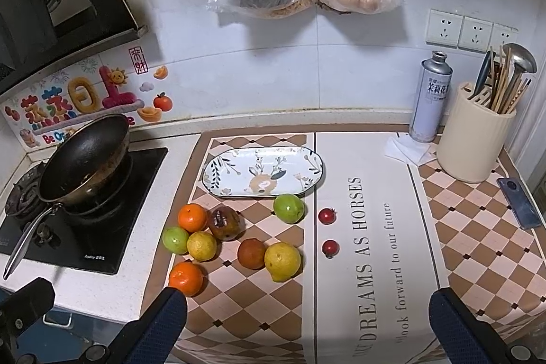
Ignoring horizontal offset, is the phone at pixel (x=521, y=205) down or up from the cream utensil holder at pixel (x=474, y=137) in the frame?
=> down
The oval patterned plate at pixel (x=255, y=171) doesn't move. Which way, right or left, does the cream utensil holder at pixel (x=474, y=137) need to travel in the image to reach it?
=> left
In terms of the image's left and right, which way does the spray can at pixel (x=437, y=73) go to reach the oval patterned plate at pixel (x=255, y=171)?
=> left
Give the horizontal direction the phone at pixel (x=521, y=205) has to move in to be centred in the image.
=> left
